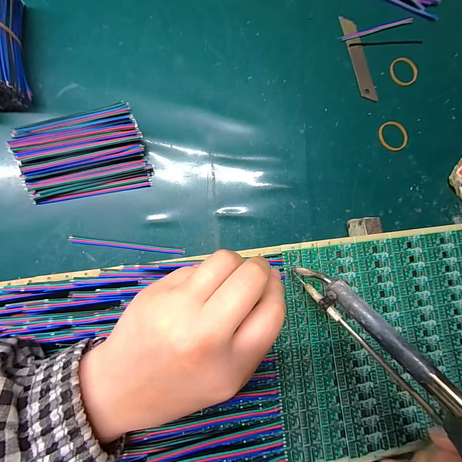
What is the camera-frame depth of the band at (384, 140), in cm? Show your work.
Edges: (392, 121), (392, 151)
Actual size across the view ≈ 3.3 cm
Size in the image = 151 − 121 = 30 px
Focal length ≈ 240 px
Distance from the camera = focal length × actual size / size in the image = 240 × 3.3 / 30 = 26.4 cm
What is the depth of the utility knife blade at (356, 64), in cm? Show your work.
Edges: (346, 18), (370, 100)
Actual size across the view ≈ 9.5 cm
Size in the image = √((370 − 346)² + (100 − 18)²) = 85 px
Distance from the camera = focal length × actual size / size in the image = 240 × 9.5 / 85 = 26.8 cm
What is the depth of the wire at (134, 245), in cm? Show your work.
Edges: (68, 238), (185, 252)
Actual size across the view ≈ 10.6 cm
Size in the image = √((185 − 68)² + (252 − 238)²) = 118 px
Distance from the camera = focal length × actual size / size in the image = 240 × 10.6 / 118 = 21.6 cm
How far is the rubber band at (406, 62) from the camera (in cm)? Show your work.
Edges: (389, 71), (418, 71)
Actual size across the view ≈ 3.3 cm
Size in the image = 418 − 389 = 29 px
Distance from the camera = focal length × actual size / size in the image = 240 × 3.3 / 29 = 27.3 cm
